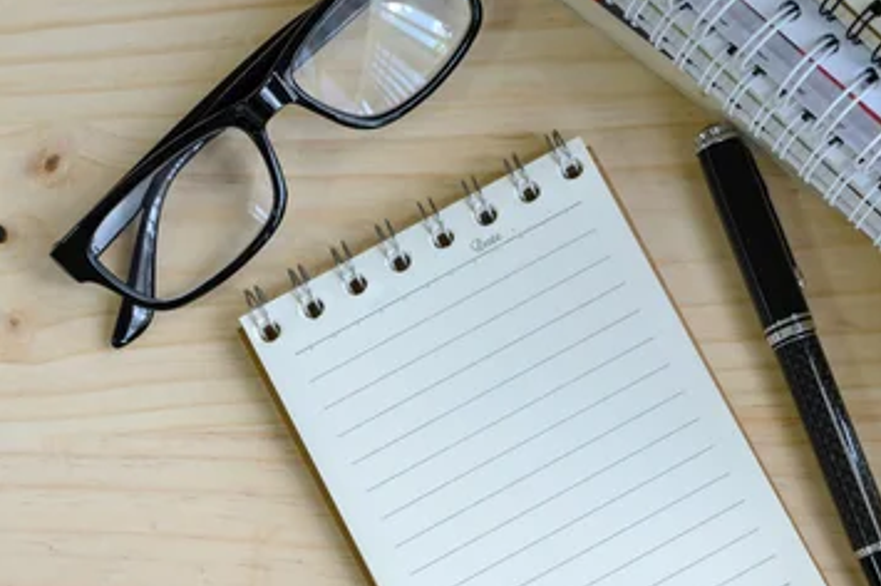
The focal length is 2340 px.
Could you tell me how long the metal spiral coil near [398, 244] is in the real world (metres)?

0.089

